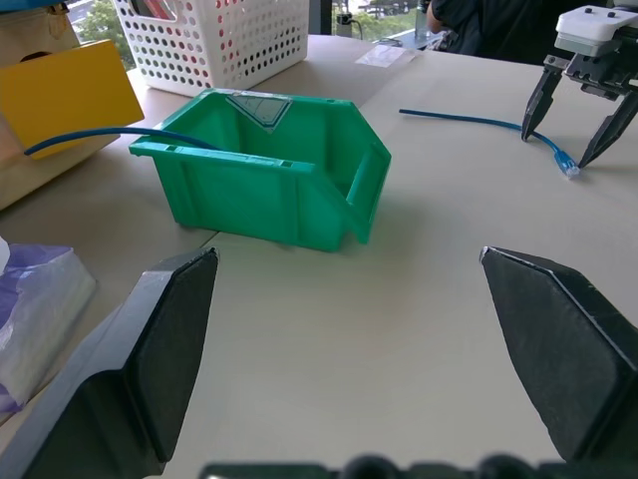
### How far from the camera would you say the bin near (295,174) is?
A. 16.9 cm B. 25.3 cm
B.

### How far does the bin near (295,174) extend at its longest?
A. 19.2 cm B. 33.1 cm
A.

